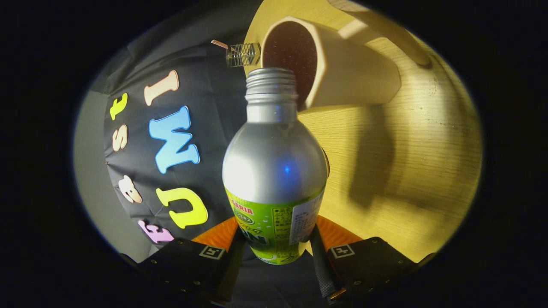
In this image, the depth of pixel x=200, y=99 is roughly 60.2 centimetres.
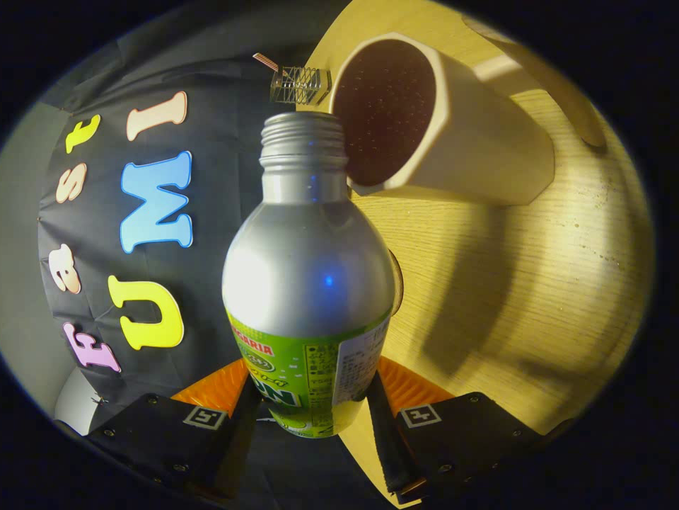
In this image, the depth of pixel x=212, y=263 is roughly 63.4 centimetres.
